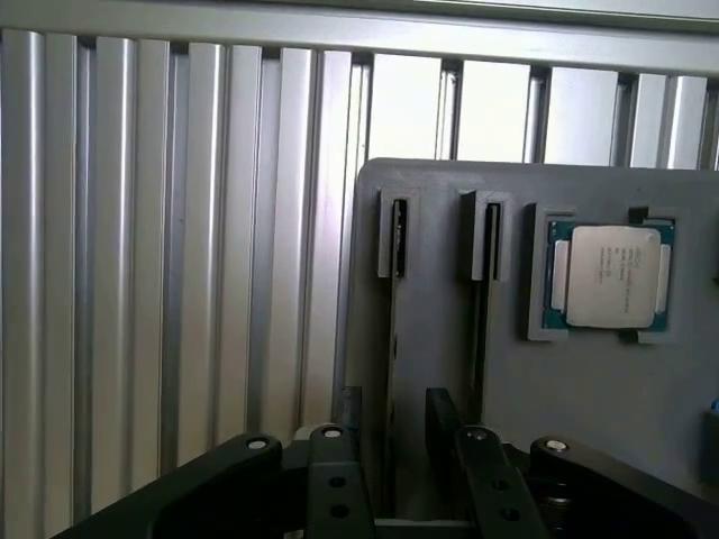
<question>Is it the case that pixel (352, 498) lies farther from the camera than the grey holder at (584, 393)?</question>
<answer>No</answer>
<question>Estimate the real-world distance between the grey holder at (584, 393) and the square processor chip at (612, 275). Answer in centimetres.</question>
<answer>5.6 centimetres</answer>
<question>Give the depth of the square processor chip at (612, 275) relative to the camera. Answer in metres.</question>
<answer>0.180 metres</answer>
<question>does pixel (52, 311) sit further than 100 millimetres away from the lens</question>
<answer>Yes</answer>
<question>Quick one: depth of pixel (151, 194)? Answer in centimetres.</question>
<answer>19.8 centimetres</answer>
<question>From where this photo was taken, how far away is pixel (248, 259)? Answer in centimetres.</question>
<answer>20.0 centimetres</answer>
